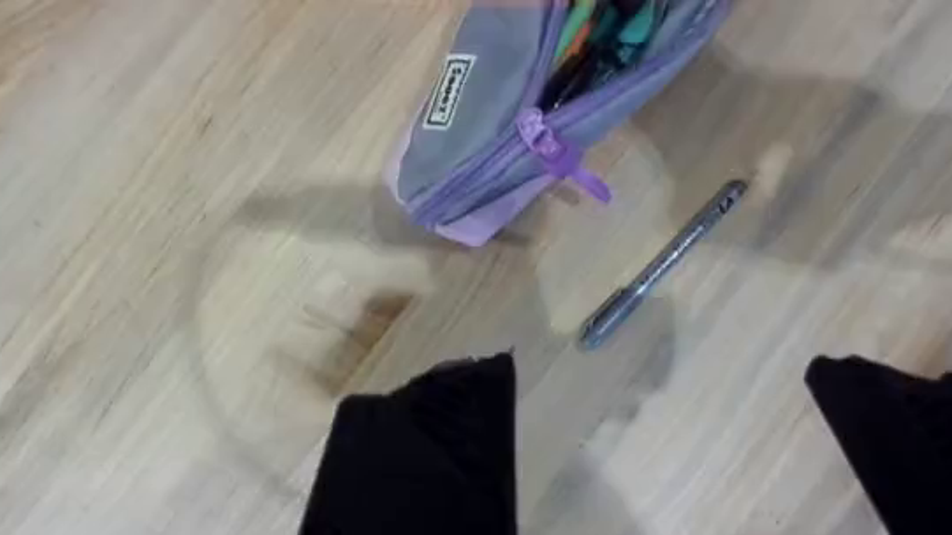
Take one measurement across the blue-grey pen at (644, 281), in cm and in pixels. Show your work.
Actual span ~ 14.4 cm
Endpoints: (580, 346), (743, 183)
Span in the image = sqrt((743 - 580)**2 + (346 - 183)**2) = 231 px
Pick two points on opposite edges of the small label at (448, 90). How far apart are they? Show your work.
Actual span ~ 4.0 cm
Endpoints: (434, 129), (462, 55)
Span in the image = sqrt((462 - 434)**2 + (129 - 55)**2) = 79 px
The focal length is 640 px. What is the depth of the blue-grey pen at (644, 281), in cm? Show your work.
Distance = focal length * actual span / span in the image = 640 * 14.4 / 231 = 39.9 cm
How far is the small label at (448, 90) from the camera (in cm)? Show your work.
Distance = focal length * actual span / span in the image = 640 * 4.0 / 79 = 32.4 cm
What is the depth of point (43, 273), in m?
0.342
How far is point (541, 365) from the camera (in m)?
0.394
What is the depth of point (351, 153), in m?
0.365
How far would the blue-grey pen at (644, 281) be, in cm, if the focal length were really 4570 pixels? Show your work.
Distance = focal length * actual span / span in the image = 4570 * 14.4 / 231 = 284.9 cm
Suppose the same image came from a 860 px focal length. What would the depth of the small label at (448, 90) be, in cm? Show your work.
Distance = focal length * actual span / span in the image = 860 * 4.0 / 79 = 43.5 cm
